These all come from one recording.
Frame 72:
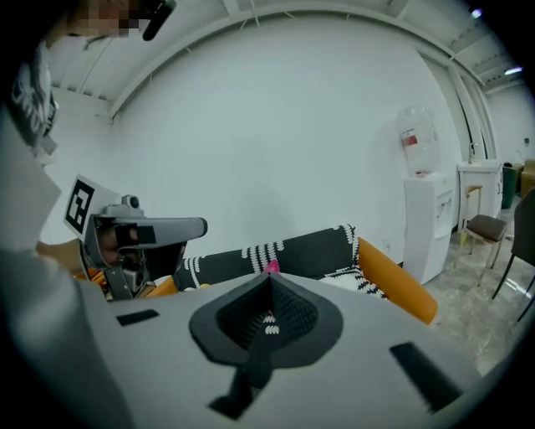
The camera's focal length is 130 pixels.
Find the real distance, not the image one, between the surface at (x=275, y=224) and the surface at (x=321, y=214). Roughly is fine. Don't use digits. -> Thirty-three centimetres
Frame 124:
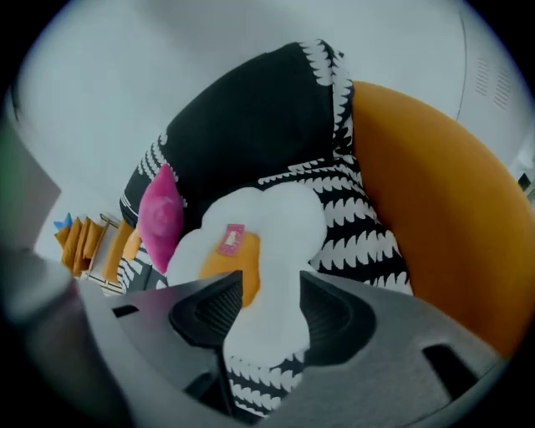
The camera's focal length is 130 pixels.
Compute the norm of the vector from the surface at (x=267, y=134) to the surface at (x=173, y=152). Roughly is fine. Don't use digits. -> Thirty-two centimetres
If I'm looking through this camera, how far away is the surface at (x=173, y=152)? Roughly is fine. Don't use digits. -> Thirty-three centimetres
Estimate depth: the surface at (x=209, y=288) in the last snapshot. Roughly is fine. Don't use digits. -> Six centimetres
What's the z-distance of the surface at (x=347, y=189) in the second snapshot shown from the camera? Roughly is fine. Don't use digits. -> Twenty-one centimetres
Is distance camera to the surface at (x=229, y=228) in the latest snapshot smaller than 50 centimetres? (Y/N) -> Y
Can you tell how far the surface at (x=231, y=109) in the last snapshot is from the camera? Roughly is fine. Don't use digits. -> Twenty-five centimetres
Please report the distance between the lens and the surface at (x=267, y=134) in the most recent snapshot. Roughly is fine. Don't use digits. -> Twenty-seven centimetres
